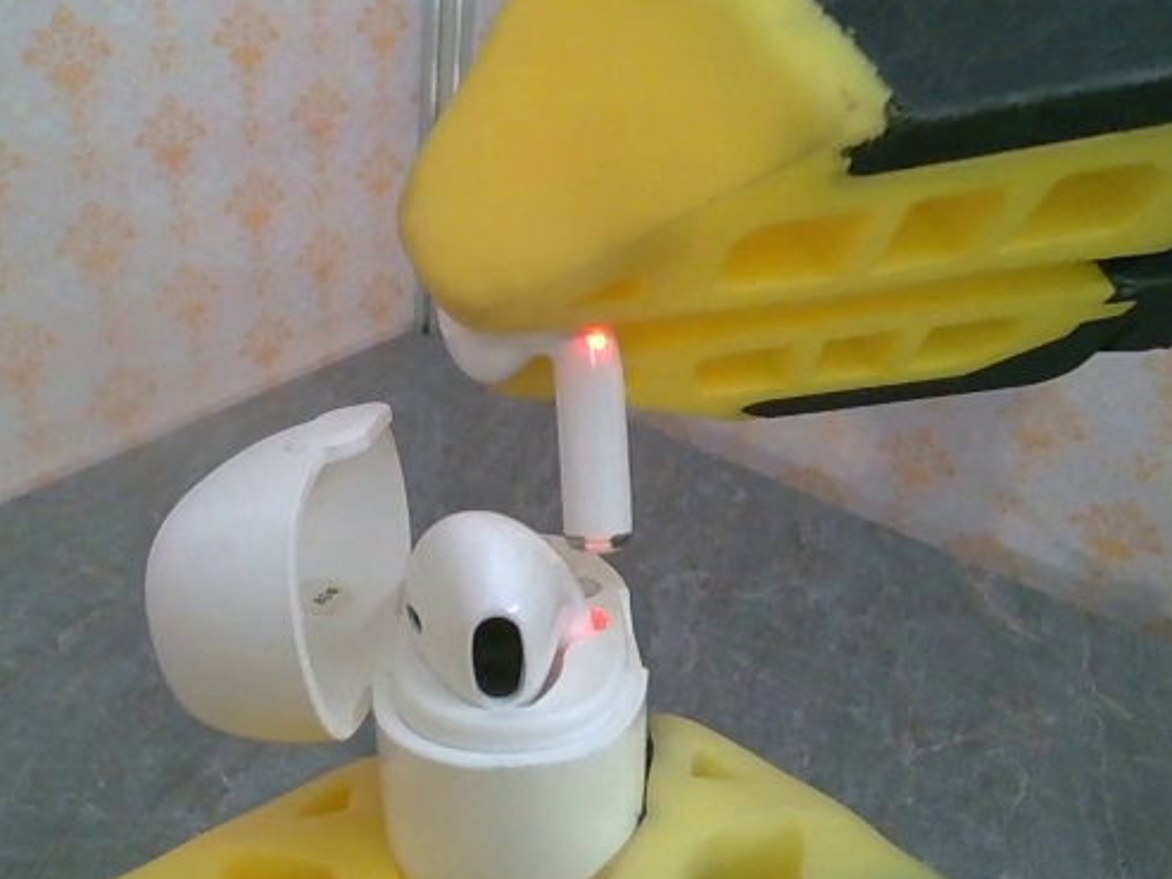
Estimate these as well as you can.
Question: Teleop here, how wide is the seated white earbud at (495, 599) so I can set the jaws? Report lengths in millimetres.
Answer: 13 mm.

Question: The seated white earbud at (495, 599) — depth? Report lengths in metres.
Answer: 0.06 m.

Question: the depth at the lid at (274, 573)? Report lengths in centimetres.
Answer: 6 cm.

